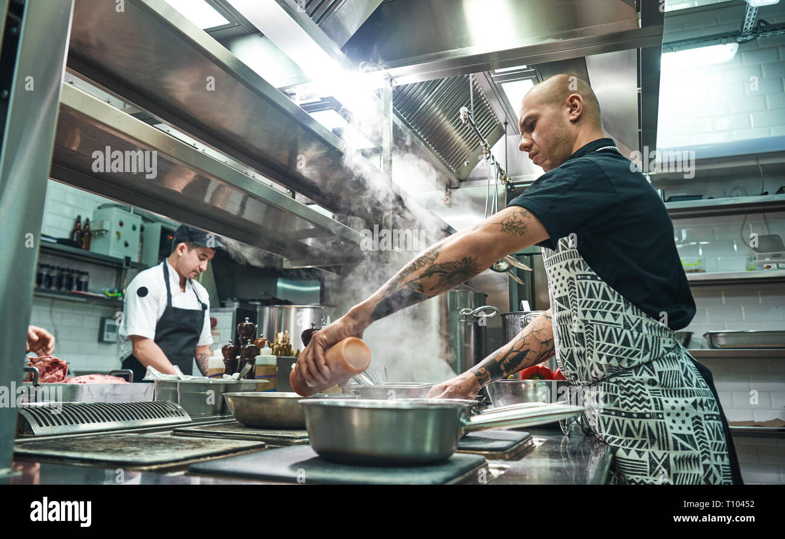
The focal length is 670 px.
**Given the metal tray near (86,393) and the plastic squeeze bottle near (337,365), return the one farther from the camera. Tell me briefly.**
It would be the metal tray.

**Tell me how far into the scene the large saucepan near (408,427) sits, measured from the camera. (Unit: metres) Tell me briefly.**
Roughly 1.09 m.

**How far is it from the raw meat near (96,379) over to the large saucepan near (408,427)? (Unit: metres) Tell me briefly.**
Roughly 1.98 m in a straight line.

